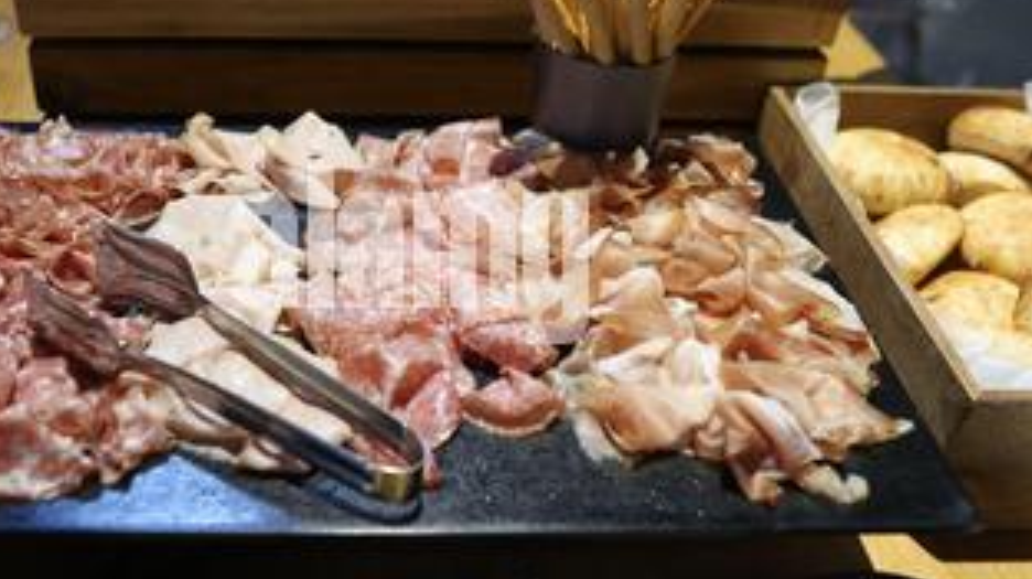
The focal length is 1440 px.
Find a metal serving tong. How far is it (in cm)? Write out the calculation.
Location: (219, 401)
Endpoints: (28, 306), (418, 507)
Span in the image = √((418 − 28)² + (507 − 306)²) = 439 px
Actual span ≈ 21.1 cm
Depth = focal length × actual span / span in the image = 1440 × 21.1 / 439 = 69.2 cm
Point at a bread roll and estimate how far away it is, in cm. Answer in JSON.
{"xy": [1027, 147], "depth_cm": 86.9}
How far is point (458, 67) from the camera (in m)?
0.950
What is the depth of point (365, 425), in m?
0.664
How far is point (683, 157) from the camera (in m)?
0.865
